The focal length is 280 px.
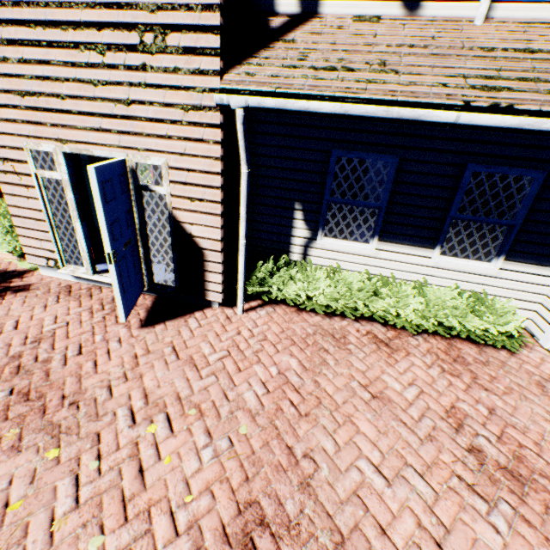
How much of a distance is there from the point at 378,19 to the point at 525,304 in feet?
16.5

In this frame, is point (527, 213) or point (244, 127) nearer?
point (244, 127)

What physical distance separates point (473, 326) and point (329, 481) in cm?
341

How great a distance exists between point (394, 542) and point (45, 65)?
6672 millimetres

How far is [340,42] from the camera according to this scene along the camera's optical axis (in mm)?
3438

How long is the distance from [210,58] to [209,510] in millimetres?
4680

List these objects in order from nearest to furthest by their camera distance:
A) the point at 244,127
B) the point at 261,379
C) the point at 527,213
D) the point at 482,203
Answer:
the point at 244,127, the point at 261,379, the point at 527,213, the point at 482,203

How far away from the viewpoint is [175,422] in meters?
3.03

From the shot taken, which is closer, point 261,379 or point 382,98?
point 382,98

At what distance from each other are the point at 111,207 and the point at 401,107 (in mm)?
3701

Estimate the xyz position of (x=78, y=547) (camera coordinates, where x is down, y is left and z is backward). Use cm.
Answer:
(208, 150, -209)

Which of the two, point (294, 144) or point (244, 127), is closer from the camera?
point (244, 127)

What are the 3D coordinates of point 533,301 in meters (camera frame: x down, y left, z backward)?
(0.45, -4.44, -4.73)

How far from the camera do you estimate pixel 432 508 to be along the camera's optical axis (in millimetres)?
2471

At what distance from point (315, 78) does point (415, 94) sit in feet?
3.64

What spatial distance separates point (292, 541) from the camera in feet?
7.23

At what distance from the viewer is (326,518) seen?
2.35m

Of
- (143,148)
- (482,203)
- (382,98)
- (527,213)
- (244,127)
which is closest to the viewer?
(382,98)

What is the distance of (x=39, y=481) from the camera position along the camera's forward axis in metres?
2.46

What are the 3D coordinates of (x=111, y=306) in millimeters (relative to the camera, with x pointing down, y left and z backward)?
(553, 2888, -4852)

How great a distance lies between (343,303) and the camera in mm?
4727

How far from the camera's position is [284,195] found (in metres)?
4.91

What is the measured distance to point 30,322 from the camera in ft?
14.3
